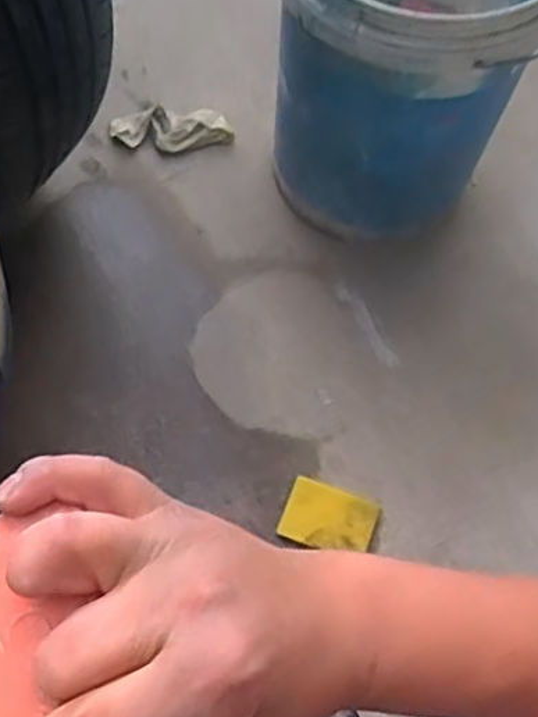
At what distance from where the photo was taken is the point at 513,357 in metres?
0.994

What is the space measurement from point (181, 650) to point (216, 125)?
39.29 inches

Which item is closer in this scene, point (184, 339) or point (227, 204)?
point (184, 339)

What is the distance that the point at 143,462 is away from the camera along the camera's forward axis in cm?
90.1

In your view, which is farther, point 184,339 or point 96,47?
point 184,339

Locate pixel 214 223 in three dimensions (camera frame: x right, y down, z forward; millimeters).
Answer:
(-75, -184, 1106)

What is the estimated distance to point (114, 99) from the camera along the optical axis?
1.180 meters

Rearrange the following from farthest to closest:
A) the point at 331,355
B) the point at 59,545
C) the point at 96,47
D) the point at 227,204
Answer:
the point at 227,204
the point at 331,355
the point at 96,47
the point at 59,545

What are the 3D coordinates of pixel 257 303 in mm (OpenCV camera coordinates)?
(-15, -69, 1035)

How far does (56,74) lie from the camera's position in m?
0.775

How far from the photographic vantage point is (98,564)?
0.848ft

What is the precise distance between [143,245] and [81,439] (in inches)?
11.78

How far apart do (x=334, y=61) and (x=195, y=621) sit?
2.319 feet

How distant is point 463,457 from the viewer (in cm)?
94.2

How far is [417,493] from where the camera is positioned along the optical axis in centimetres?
92.9

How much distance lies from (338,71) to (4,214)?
375 mm

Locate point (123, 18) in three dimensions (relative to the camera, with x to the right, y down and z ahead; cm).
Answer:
(-22.7, -52.4, 126.0)

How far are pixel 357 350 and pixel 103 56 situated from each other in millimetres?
451

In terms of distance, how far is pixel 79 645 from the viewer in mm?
248

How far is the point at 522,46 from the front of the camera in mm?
837

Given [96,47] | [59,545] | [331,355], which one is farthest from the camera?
[331,355]

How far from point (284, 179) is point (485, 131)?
0.889 ft
